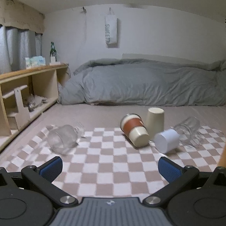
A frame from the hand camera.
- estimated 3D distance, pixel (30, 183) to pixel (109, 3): 161.7 centimeters.
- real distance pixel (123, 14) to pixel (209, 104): 120.3 centimeters.
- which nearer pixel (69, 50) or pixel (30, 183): Pixel (30, 183).
